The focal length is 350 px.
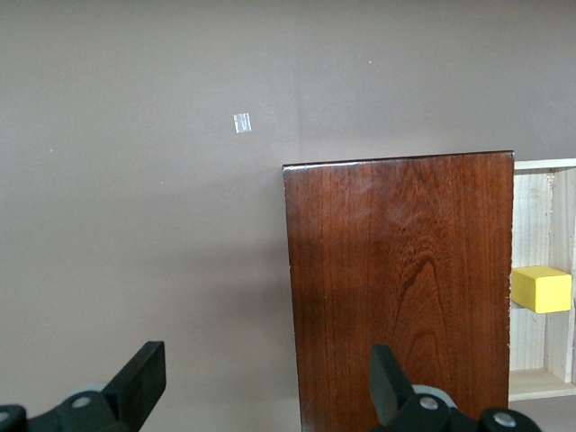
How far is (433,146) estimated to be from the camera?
58.5 centimetres

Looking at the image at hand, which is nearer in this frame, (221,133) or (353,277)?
(353,277)

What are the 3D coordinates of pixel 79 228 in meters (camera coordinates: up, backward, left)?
(-0.014, -0.583, 0.356)

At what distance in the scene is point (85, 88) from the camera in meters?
0.55

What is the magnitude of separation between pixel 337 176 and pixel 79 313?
52.1cm

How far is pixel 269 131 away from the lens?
0.57 meters

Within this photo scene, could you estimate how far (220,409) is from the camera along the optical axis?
25.12 inches

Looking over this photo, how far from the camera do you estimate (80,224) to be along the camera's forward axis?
582mm

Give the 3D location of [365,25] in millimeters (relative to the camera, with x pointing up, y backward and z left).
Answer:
(311, -553, -120)

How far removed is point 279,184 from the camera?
0.58 m

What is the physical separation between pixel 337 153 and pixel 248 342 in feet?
1.20

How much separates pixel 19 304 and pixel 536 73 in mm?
960

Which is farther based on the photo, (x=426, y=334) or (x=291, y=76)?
(x=291, y=76)

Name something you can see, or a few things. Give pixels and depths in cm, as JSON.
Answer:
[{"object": "yellow block", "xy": [541, 289], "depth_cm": 44.8}]

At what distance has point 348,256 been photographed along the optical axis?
0.39 m

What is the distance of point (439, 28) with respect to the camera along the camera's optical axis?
0.56 meters

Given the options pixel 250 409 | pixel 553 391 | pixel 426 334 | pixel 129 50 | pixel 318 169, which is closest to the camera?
pixel 318 169

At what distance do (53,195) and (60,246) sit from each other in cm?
8.6
